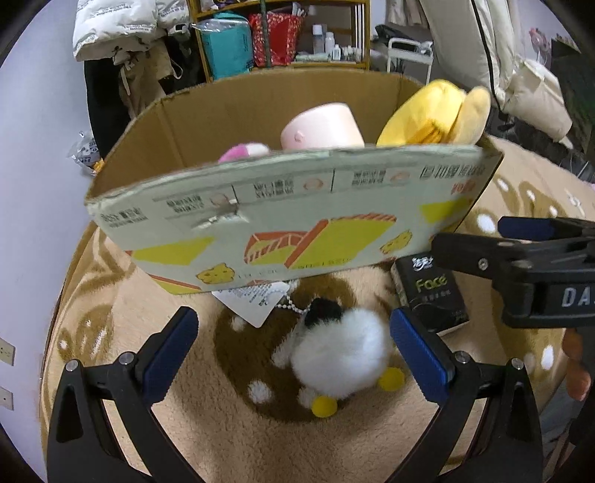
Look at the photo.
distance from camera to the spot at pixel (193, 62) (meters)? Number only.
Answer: 0.735
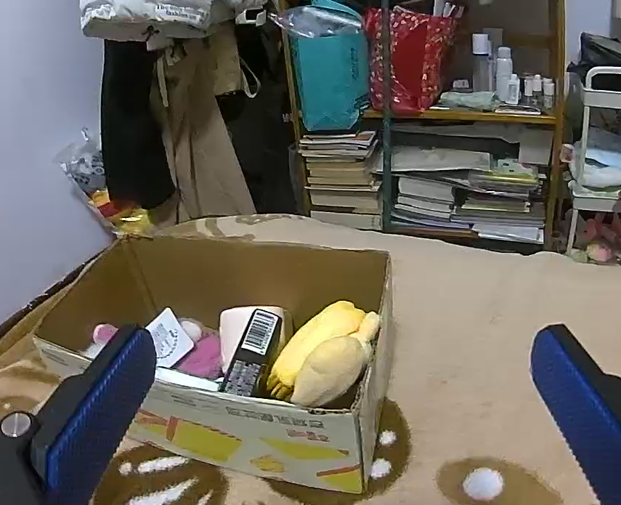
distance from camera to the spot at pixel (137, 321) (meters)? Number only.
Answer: 0.419
